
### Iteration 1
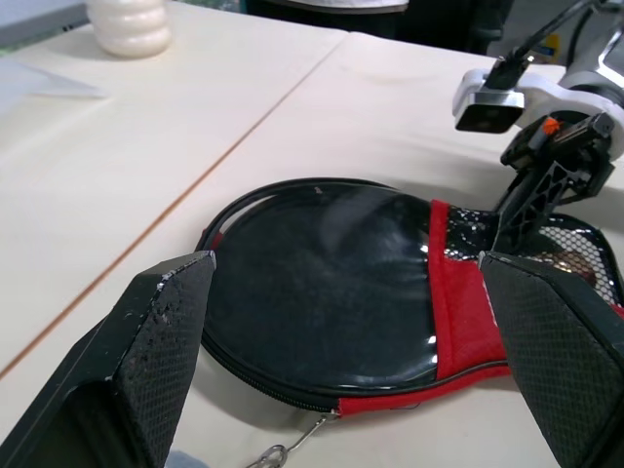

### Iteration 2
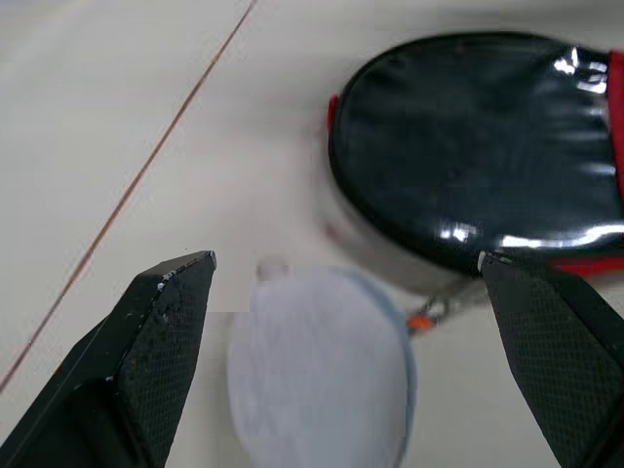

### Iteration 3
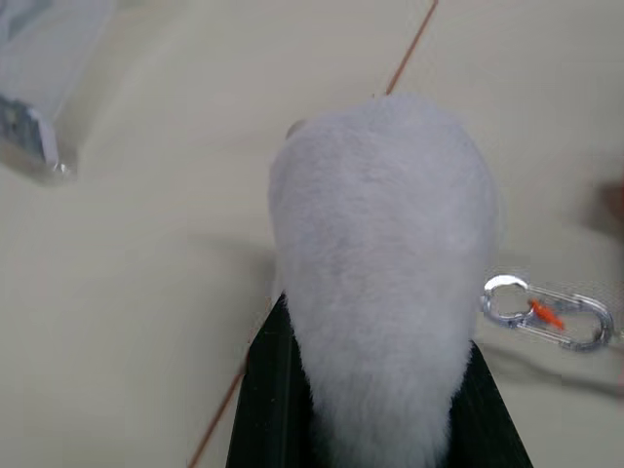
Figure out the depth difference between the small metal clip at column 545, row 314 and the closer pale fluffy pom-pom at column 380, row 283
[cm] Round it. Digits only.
6
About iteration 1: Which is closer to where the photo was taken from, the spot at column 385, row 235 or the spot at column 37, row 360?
spot at column 37, row 360
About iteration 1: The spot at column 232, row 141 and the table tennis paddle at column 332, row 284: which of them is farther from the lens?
spot at column 232, row 141
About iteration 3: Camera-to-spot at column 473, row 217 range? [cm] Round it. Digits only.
7
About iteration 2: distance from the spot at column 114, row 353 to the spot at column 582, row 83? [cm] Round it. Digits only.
29
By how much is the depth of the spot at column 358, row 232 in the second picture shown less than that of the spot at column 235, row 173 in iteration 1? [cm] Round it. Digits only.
13
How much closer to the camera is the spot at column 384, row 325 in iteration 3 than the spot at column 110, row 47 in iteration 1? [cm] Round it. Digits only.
45
